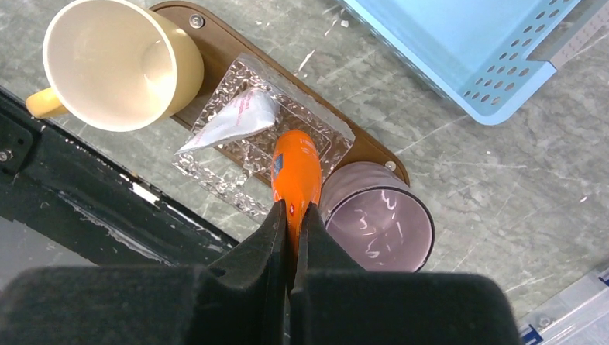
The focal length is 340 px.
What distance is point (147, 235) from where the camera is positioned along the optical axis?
0.39m

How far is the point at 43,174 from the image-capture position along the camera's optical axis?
0.36m

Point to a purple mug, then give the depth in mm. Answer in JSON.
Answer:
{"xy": [377, 223], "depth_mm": 348}

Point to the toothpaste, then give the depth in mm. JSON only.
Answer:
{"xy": [297, 172], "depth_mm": 153}

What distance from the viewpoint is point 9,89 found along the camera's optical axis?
33.9 centimetres

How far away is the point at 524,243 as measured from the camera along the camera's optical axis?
38.9 centimetres

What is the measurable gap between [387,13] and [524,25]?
127 millimetres

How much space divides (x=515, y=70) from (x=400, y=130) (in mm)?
114

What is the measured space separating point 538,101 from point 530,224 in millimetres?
141

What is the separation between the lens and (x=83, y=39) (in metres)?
0.22

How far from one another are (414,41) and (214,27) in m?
0.19

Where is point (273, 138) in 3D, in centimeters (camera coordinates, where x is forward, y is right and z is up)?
(24.2, -2.2, 2.5)

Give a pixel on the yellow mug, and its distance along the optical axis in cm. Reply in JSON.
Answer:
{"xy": [111, 59], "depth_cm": 25.0}

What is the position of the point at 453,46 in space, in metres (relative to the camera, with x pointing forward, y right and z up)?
(0.318, 0.144, 0.122)

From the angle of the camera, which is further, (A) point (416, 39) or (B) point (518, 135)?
(B) point (518, 135)

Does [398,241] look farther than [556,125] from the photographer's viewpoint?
No

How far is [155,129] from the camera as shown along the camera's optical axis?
1.150 feet

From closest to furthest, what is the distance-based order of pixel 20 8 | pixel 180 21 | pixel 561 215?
pixel 180 21 < pixel 20 8 < pixel 561 215

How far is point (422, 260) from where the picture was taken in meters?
0.27

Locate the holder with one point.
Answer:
[231,50]

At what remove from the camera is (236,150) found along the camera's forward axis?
24.7 cm
